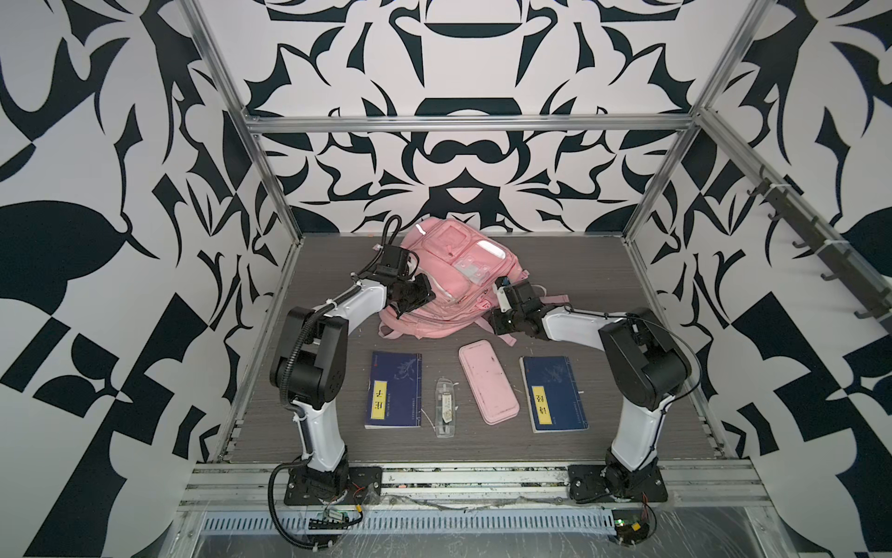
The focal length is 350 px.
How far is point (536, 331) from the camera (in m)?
0.743
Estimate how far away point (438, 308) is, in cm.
97.6
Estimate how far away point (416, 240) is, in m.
1.147
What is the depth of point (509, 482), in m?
0.769
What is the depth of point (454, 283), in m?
1.019
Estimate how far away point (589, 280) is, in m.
1.125
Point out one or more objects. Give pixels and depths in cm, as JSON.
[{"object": "clear plastic packet", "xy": [444, 387], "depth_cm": 88.6}, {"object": "pink pencil case", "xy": [497, 403], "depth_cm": 84.4}]
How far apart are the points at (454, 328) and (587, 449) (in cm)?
42.6
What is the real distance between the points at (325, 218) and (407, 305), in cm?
54.6
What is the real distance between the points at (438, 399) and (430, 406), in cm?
2.6
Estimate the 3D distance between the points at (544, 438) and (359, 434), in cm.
43.3
